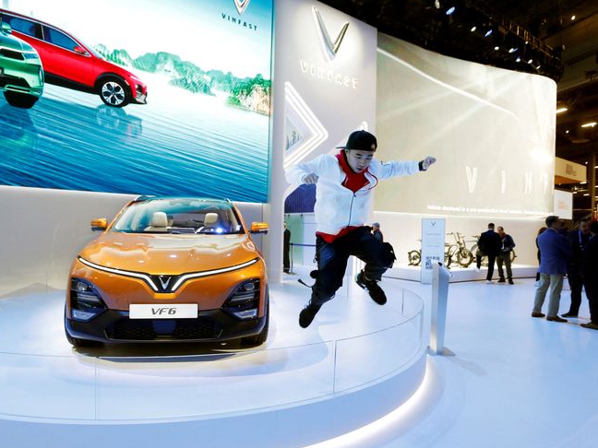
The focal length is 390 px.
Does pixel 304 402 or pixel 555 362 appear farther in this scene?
pixel 555 362

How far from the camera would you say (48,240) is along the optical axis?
4820 mm

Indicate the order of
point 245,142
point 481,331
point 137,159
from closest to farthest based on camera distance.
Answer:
point 481,331, point 137,159, point 245,142

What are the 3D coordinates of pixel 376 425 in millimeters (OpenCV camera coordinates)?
(424, 1106, 2164)

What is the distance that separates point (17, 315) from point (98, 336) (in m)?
1.89

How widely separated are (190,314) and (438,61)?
10.1 metres

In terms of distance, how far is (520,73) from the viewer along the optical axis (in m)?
11.5

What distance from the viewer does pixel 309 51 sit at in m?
7.09

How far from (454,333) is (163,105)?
4.85 m

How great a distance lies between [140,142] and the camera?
541cm

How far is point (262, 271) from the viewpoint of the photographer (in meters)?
2.53

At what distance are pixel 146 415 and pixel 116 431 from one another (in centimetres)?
14

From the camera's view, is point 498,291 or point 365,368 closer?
point 365,368

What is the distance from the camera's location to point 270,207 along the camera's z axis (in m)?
6.75

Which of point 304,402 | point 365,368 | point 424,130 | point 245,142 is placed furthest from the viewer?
point 424,130

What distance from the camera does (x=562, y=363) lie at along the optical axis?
3.38 m

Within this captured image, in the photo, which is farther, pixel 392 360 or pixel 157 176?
pixel 157 176

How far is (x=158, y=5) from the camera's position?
18.1 ft

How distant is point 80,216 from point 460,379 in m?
4.78

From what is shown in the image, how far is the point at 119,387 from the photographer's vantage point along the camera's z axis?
1.83m

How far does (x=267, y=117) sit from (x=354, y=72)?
2.31 m

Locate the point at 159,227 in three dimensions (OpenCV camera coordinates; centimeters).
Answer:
(-111, 2, 301)

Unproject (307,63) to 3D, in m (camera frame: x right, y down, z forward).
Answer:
(0.15, -2.92, 7.08)
